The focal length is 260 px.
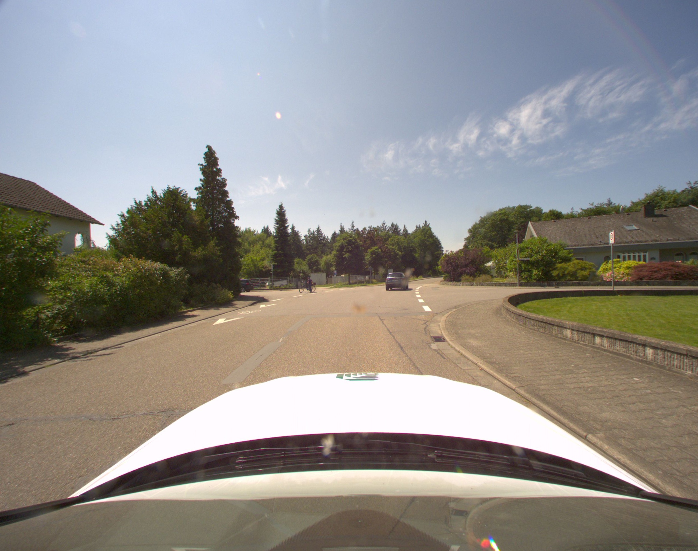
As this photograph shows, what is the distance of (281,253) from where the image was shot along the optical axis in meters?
41.1

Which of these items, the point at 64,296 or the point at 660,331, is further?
the point at 64,296

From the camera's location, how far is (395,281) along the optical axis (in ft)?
73.5

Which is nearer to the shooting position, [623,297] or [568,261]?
[623,297]

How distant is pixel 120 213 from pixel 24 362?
39.4ft

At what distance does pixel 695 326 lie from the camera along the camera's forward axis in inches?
236

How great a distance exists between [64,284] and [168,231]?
863cm

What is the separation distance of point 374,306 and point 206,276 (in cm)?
1133

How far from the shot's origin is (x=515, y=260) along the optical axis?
88.3ft

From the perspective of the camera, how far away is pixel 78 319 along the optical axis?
7.85 metres

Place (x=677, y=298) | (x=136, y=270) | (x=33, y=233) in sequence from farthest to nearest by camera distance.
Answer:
(x=677, y=298) > (x=136, y=270) > (x=33, y=233)

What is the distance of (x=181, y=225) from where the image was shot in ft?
52.9

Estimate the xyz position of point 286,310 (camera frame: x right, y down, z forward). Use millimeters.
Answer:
(-3152, 1658, 12135)

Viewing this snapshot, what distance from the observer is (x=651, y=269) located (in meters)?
20.1

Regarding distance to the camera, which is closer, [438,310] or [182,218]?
[438,310]

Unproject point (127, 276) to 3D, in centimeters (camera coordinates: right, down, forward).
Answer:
(-789, 7, 911)

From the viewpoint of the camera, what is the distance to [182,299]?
11728 mm

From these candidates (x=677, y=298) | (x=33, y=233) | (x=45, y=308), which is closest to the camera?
(x=33, y=233)

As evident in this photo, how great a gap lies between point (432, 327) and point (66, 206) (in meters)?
25.3

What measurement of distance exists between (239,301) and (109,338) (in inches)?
387

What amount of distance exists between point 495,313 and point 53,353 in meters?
11.9

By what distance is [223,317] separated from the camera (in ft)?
36.4

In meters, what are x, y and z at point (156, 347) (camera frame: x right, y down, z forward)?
(-4.66, 1.72, 6.18)
